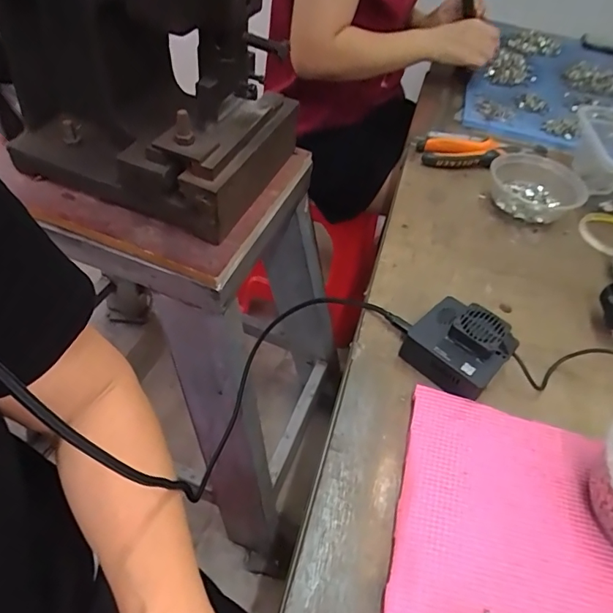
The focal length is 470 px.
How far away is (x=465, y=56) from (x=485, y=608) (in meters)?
0.813

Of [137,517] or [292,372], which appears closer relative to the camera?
[137,517]

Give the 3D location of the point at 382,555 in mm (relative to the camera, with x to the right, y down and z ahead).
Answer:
(51, 168, 316)

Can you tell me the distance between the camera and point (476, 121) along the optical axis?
2.374 feet

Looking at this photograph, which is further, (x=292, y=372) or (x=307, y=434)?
(x=292, y=372)

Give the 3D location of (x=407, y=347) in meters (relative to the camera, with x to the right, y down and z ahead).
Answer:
(0.090, 0.037, 0.413)

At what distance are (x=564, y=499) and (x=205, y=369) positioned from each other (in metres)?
0.452

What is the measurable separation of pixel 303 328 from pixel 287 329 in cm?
4.4

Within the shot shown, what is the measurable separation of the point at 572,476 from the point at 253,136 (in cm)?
47.5

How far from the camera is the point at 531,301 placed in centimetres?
48.7

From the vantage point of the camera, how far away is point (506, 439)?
372 mm

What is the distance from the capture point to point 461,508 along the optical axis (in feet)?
1.092

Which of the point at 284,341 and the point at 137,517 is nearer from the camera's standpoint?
the point at 137,517

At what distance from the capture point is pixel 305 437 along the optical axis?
1036mm

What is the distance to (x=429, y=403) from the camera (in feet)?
1.258

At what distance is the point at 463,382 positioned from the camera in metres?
0.388

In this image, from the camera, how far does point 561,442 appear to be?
372 mm

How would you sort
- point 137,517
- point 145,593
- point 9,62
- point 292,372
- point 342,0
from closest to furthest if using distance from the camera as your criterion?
point 145,593 → point 137,517 → point 9,62 → point 342,0 → point 292,372

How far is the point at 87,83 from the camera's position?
1.784 ft

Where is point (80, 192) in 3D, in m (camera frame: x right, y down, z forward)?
(-0.277, -0.140, 0.571)

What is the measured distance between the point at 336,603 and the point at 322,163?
2.647 ft

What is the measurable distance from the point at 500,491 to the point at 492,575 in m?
0.059

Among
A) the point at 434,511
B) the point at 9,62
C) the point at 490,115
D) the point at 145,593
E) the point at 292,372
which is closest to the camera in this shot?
the point at 145,593
